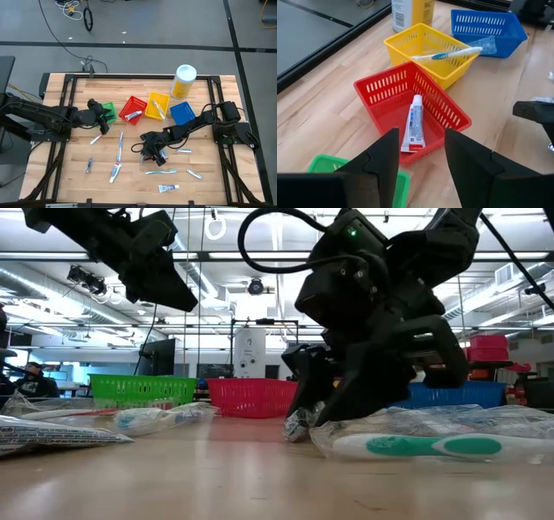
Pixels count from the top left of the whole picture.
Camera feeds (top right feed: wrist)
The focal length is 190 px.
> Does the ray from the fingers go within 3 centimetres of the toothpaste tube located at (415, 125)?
Nope
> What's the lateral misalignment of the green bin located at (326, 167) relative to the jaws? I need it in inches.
4.0 inches left or so.
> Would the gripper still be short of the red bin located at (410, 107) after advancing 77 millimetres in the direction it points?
Yep
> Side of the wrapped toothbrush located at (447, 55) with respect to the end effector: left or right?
It's right for the wrapped toothbrush located at (447, 55).
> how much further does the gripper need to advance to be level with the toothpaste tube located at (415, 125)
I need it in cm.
Looks like 16.1 centimetres.
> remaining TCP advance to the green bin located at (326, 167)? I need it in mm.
Approx. 80 millimetres.
